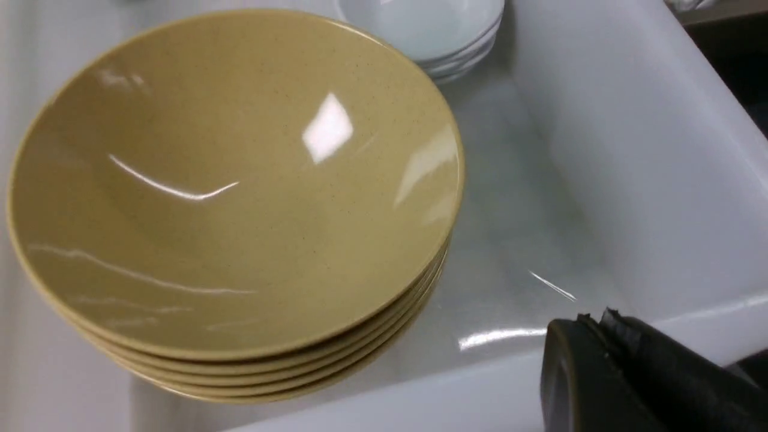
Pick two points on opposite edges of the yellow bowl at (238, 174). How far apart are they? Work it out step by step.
True span ≈ 21.6 cm
Edge pixels: (8, 219), (462, 152)
Apparent span = √((462 − 8)² + (219 − 152)²) = 459 px
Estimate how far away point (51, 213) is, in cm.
26.9
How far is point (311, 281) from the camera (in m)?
0.318
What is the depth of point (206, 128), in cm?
34.1
